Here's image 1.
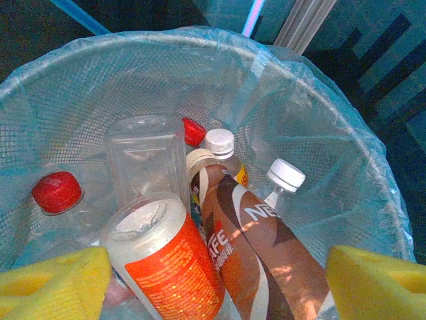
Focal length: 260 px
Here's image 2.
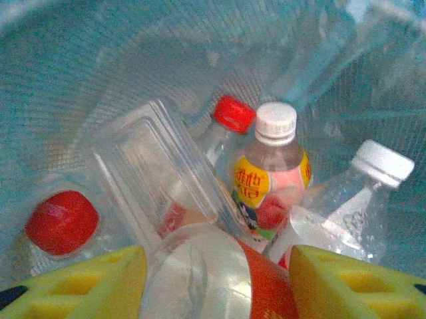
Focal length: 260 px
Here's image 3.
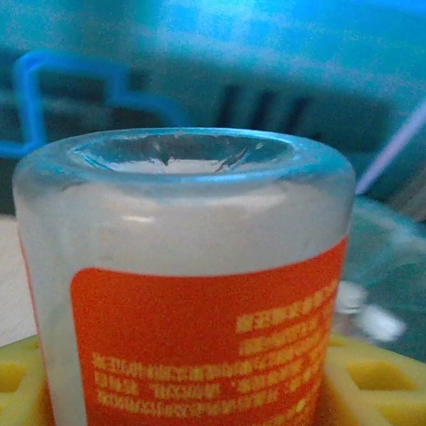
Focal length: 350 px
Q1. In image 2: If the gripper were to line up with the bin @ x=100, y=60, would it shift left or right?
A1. Pretty sure it's left.

